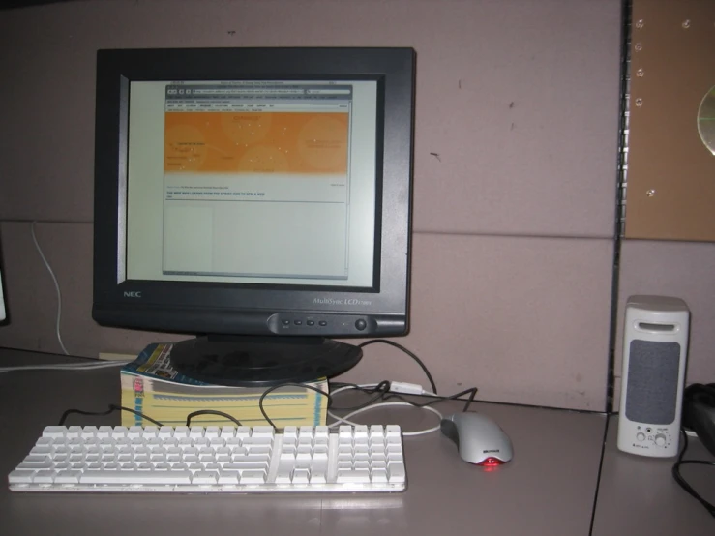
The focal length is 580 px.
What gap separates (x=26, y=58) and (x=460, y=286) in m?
0.87

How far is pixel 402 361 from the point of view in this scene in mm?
921

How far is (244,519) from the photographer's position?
0.55 m

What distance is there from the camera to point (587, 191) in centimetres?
83

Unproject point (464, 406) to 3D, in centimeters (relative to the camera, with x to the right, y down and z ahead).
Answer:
(16, 20, 84)

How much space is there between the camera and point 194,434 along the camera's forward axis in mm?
646

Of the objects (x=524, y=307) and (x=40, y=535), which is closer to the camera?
(x=40, y=535)

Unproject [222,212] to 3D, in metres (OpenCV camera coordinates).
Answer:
(-0.18, -0.08, 0.79)

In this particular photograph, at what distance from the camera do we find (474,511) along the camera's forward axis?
22.6 inches

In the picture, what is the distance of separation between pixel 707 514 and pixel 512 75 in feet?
1.99

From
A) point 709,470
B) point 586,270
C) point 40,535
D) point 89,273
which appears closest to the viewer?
point 40,535

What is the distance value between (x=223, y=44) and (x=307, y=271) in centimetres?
43

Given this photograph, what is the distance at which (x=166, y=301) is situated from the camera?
2.62ft

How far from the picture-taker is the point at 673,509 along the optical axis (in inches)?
23.2

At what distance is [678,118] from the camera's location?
794mm

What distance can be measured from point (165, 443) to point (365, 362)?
38 cm

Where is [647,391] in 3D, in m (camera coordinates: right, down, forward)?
(0.35, 0.15, 0.69)

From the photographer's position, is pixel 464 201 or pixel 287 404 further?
pixel 464 201

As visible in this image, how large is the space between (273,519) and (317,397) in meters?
0.20

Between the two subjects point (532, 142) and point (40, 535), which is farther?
point (532, 142)

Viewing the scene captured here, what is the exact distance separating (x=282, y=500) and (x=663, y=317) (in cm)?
48

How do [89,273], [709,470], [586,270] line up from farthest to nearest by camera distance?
[89,273]
[586,270]
[709,470]

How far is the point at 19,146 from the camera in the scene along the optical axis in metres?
1.06
